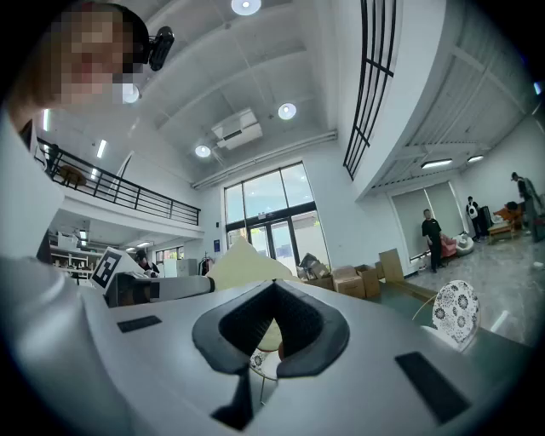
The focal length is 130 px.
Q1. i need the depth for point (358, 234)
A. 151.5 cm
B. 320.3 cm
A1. B.

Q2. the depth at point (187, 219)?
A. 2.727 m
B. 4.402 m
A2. B.

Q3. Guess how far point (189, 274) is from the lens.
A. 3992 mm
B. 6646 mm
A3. A.

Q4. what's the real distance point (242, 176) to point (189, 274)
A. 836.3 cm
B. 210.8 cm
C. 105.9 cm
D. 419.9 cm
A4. D.

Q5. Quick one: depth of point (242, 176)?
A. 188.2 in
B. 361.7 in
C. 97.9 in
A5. A.

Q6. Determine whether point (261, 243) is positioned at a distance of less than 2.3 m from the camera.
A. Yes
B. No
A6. B.

